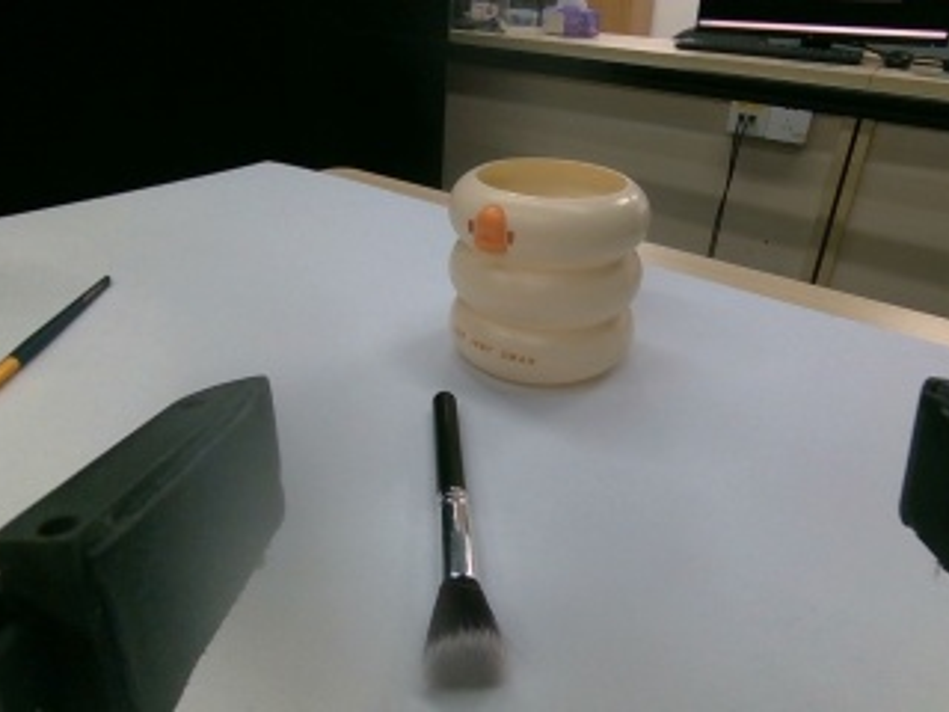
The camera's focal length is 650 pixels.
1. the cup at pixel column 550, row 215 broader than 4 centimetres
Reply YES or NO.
YES.
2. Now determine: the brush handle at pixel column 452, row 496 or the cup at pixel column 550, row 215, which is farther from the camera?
The more distant is the cup.
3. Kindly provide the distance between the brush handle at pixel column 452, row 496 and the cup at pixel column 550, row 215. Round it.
approx 13 centimetres
